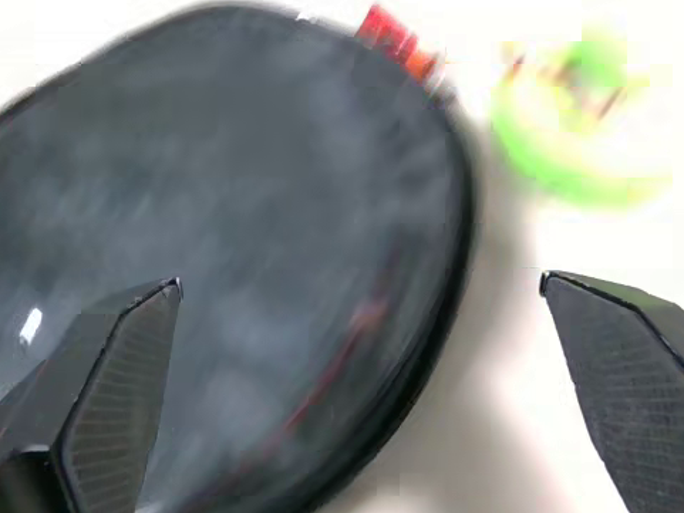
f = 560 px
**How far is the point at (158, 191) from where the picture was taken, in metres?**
0.178 metres

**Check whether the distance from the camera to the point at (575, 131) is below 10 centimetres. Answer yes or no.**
no

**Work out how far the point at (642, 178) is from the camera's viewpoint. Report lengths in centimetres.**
18.2 centimetres

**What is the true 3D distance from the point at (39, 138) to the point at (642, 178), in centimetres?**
20.7 centimetres

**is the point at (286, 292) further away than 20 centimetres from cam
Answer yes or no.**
no

